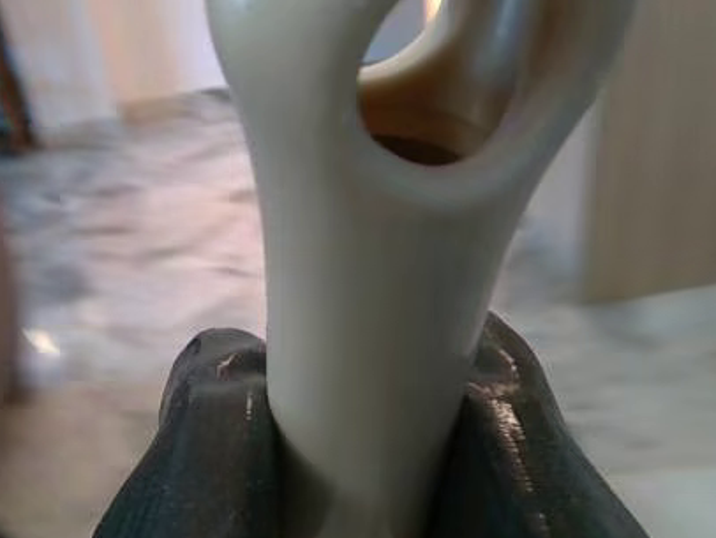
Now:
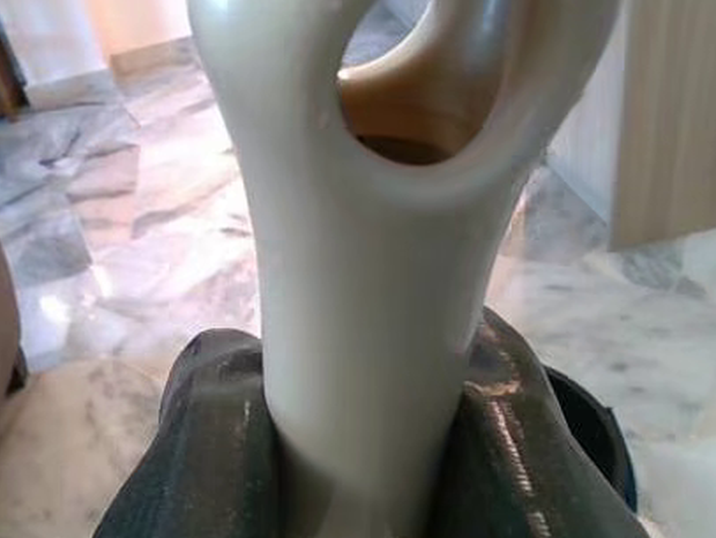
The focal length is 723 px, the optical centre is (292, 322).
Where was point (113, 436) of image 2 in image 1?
[109, 448]
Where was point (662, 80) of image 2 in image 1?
[625, 154]
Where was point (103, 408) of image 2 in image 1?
[99, 423]
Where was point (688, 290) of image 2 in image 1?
[646, 343]
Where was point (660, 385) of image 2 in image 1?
[616, 424]
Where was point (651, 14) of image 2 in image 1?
[616, 97]
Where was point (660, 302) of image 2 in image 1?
[620, 353]
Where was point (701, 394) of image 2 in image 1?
[652, 433]
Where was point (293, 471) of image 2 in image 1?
on the gripper
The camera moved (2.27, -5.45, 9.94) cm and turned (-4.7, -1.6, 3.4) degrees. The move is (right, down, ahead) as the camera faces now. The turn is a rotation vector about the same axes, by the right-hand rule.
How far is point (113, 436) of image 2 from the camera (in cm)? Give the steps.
Same point in image 1: (109, 448)
Lens distortion: small
Corrected for the turn = (109, 448) rotated by (4.7, 1.6, -3.4) degrees = (138, 397)
Shift in y = 397 - 436 = -39 px
Pixels from centre = 397 - 322 = 75 px
Depth = (focal length × move down - pixels from centre × move ahead) / shift = (723 × (-5.45) - 75 × 9.94) / (-39) = (-3940.35 - 745.5) / (-39) = -4685.85 / (-39) = 120.2 cm
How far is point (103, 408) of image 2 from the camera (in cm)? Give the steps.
Same point in image 1: (99, 423)
Lens distortion: small
Corrected for the turn = (99, 423) rotated by (4.7, 1.6, -3.4) degrees = (126, 373)
Shift in y = 373 - 408 = -35 px
Pixels from centre = 373 - 322 = 51 px
Depth = (focal length × move down - pixels from centre × move ahead) / shift = (723 × (-5.45) - 51 × 9.94) / (-35) = (-3940.35 - 506.94) / (-35) = -4447.29 / (-35) = 127.1 cm
